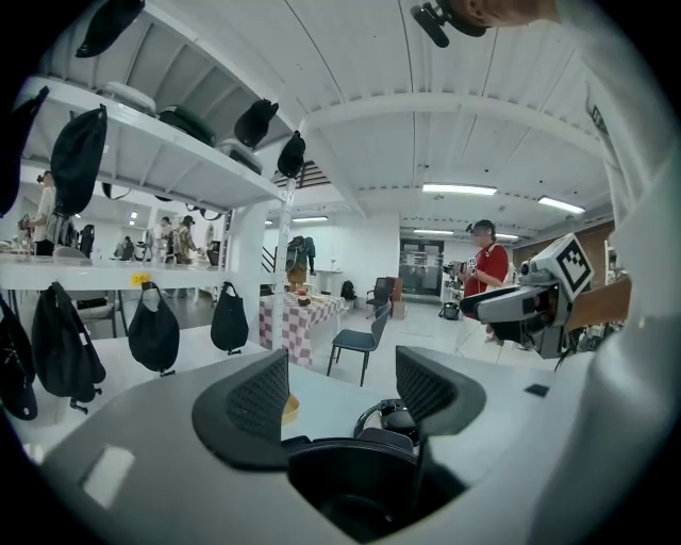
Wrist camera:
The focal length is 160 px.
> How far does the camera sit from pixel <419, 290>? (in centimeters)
461.4 centimeters
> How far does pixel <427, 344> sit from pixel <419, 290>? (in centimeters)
256.2 centimeters
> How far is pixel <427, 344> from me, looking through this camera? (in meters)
2.324 meters
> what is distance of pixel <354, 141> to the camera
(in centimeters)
193.3 centimeters
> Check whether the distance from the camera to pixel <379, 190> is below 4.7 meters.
yes
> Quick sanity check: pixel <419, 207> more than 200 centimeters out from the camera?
yes
